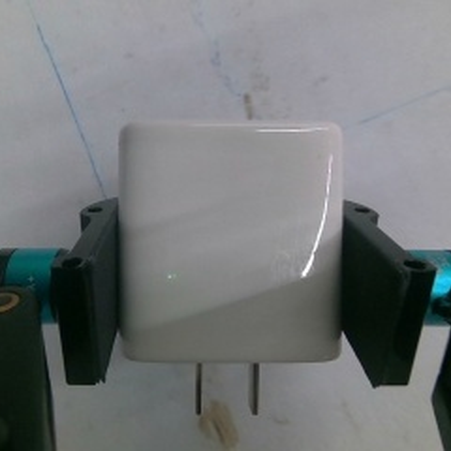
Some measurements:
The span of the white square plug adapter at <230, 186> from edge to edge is five centimetres.
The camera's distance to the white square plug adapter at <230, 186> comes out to nine centimetres.
